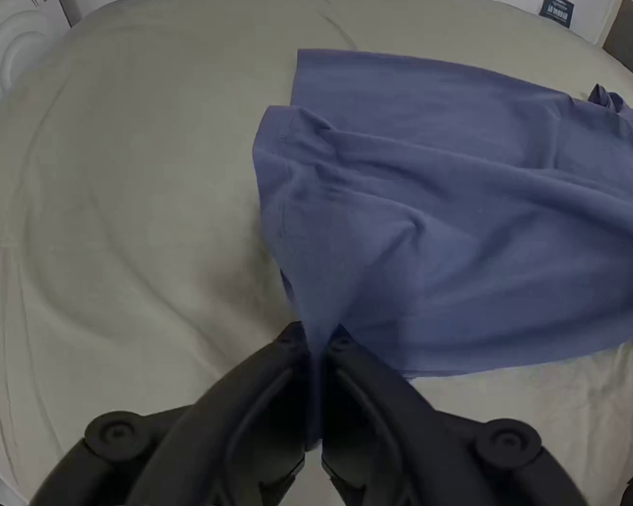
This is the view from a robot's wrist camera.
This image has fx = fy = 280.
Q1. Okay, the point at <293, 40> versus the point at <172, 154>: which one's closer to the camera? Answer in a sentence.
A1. It's the point at <172, 154>.

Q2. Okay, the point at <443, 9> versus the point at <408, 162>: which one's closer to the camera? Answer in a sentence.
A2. It's the point at <408, 162>.

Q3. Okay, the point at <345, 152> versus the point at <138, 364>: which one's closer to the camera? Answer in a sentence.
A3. It's the point at <138, 364>.

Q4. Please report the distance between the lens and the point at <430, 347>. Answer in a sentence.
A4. The point at <430, 347> sits about 15.8 centimeters away.

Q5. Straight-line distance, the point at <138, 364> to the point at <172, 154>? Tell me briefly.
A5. 15.7 centimeters or so.

